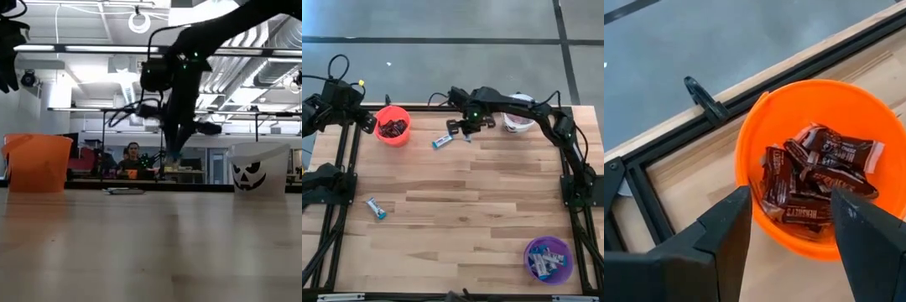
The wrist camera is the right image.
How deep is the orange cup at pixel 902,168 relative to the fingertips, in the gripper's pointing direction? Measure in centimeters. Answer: About 11.8 cm
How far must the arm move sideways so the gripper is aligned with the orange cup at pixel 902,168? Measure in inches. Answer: 4.1 in right
